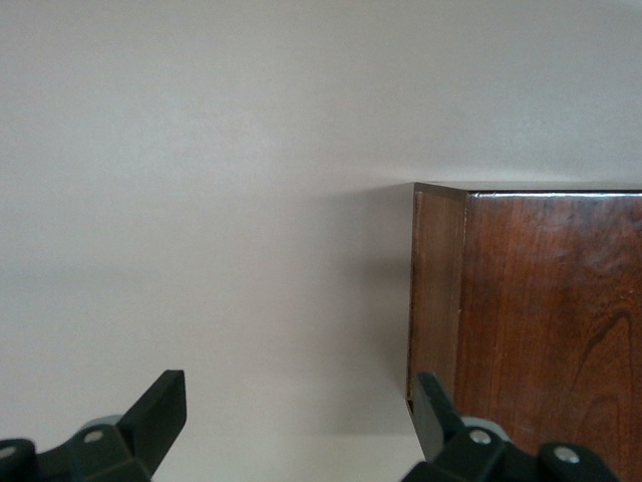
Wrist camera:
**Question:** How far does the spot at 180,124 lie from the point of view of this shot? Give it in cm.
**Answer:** about 54.3 cm

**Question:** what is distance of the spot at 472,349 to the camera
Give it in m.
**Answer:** about 0.378 m

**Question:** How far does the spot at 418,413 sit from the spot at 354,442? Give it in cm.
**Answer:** about 56.5 cm

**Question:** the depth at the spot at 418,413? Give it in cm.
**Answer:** about 13.9 cm

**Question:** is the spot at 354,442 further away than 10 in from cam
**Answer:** yes

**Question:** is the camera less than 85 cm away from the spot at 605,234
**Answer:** yes

